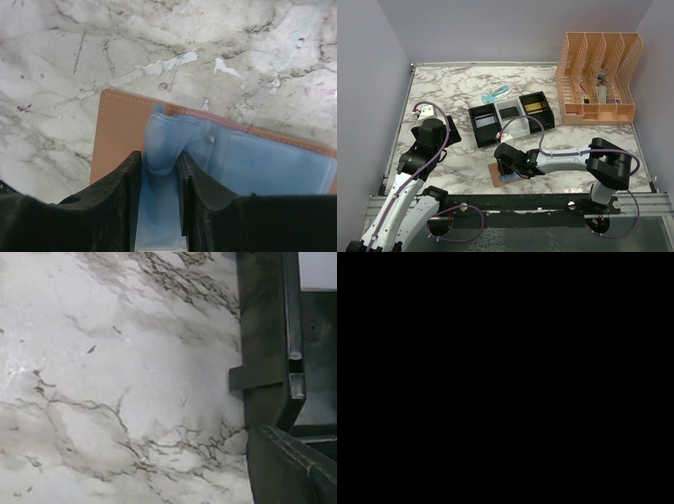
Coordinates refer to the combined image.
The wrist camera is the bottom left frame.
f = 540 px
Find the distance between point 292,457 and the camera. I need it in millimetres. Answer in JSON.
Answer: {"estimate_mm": 120}
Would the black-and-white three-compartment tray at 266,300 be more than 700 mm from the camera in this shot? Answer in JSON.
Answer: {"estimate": false}
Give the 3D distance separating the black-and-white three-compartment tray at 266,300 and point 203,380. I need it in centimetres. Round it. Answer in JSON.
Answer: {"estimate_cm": 6}
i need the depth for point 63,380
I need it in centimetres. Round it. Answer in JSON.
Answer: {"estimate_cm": 32}
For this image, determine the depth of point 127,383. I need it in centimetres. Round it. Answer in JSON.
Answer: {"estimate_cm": 33}
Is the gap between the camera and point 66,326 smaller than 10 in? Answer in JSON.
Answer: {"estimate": false}
